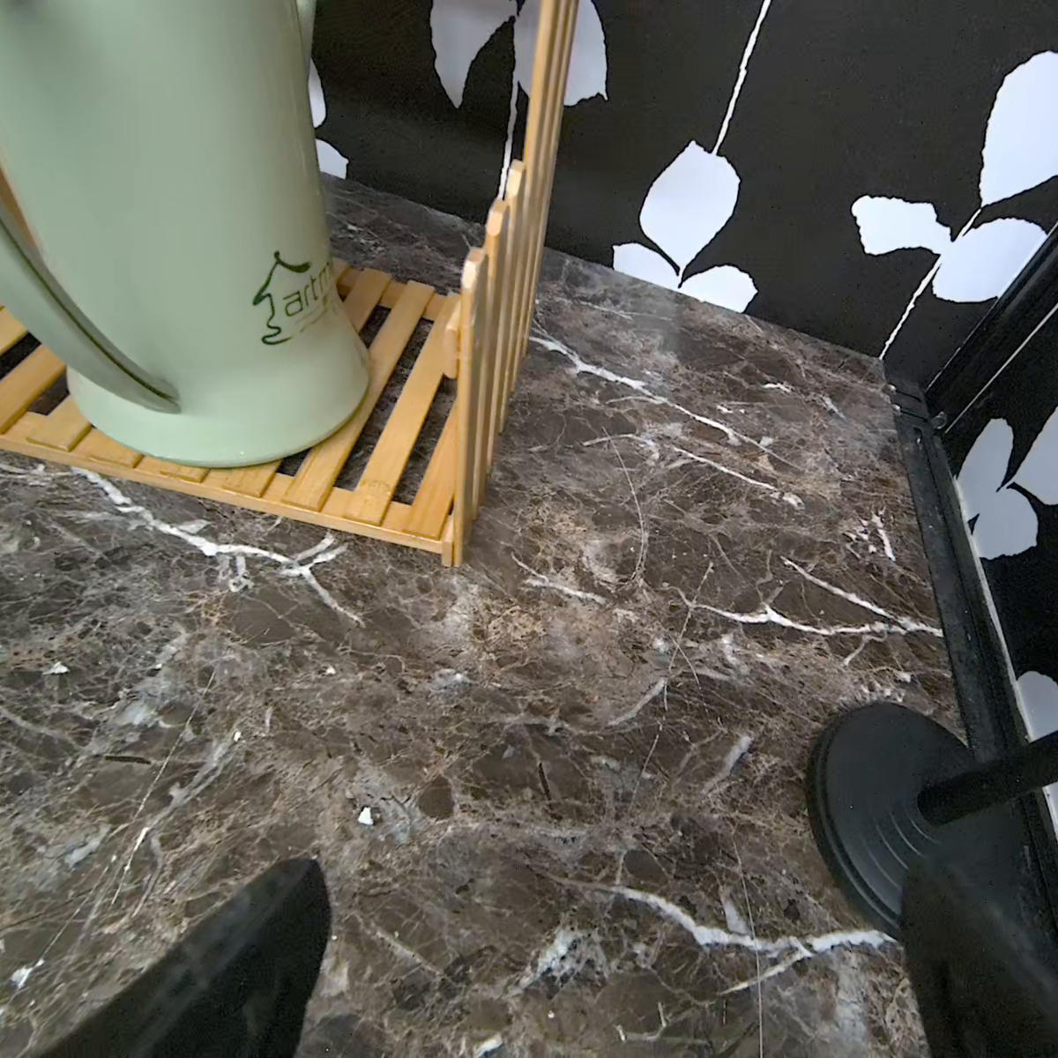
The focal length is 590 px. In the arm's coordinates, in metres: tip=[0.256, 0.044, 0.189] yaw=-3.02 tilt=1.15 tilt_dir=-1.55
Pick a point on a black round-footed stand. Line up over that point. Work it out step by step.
Black round-footed stand: at (894, 805)
Where the gripper would land: (508, 983)
Error right in the image ≈ 0.182 m
Error up in the image ≈ 0.071 m
Image right, in the arm's axes = (cos(yaw), sin(yaw)) = (cos(-3.02), sin(-3.02)) = (-0.993, -0.121)
Image up, in the arm's axes = (-sin(yaw), cos(yaw)) = (0.121, -0.993)
Move = error right × image right + error up × image up = 0.182 × (-0.993, -0.121) + 0.071 × (0.121, -0.993) = (-0.172, -0.093) m
New position = tip + move = (0.256, 0.044) + (-0.172, -0.093) = (0.084, -0.049) m
Length of the move = √((-0.172)² + (-0.093)²) = 0.196 m
Lined up before moving (within 0.02 m)? 0.196 ≥ 0.02, so no
